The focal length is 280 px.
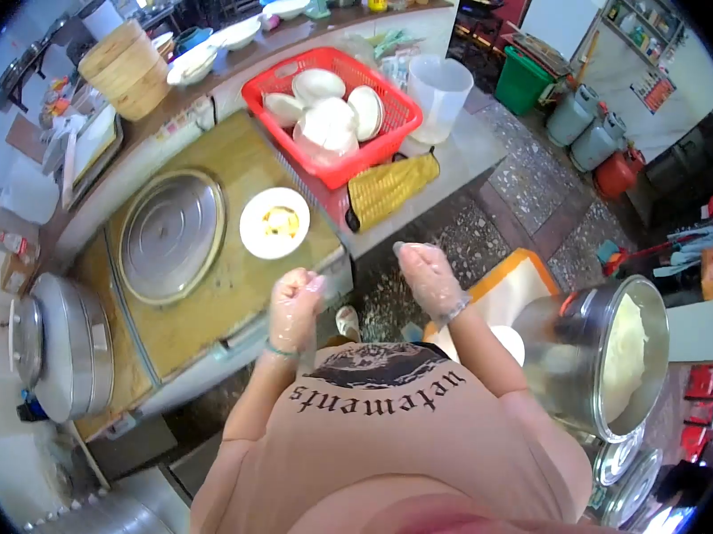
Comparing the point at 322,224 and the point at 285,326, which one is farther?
the point at 322,224

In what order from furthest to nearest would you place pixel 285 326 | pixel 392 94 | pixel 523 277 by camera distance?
pixel 523 277, pixel 392 94, pixel 285 326

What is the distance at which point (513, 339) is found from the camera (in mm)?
623

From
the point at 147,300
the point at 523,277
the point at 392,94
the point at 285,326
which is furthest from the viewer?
the point at 523,277

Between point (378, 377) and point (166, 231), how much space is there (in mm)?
701

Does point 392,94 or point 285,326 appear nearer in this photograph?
point 285,326

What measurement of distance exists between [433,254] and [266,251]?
16.97 inches

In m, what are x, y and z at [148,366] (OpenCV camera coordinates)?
(-0.607, 0.289, 0.591)

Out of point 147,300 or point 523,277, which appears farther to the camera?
point 523,277

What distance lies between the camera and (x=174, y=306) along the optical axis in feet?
2.051

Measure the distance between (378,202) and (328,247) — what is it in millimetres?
217

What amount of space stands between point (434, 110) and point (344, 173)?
0.325 metres

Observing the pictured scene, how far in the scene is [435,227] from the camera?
5.025 feet

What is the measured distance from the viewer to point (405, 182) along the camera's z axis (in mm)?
780

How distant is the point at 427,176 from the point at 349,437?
74.9 cm

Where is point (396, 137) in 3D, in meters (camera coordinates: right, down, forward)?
(0.118, -0.377, 0.727)

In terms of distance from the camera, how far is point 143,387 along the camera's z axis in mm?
570

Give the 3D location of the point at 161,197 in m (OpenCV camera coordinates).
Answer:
(-0.591, -0.218, 0.662)

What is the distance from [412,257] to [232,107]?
2.899 feet

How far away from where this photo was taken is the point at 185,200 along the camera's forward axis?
0.663 m

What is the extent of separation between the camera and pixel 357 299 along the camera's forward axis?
1.474 metres

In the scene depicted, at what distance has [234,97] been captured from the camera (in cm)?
77.6

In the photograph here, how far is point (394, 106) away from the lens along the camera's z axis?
732 millimetres
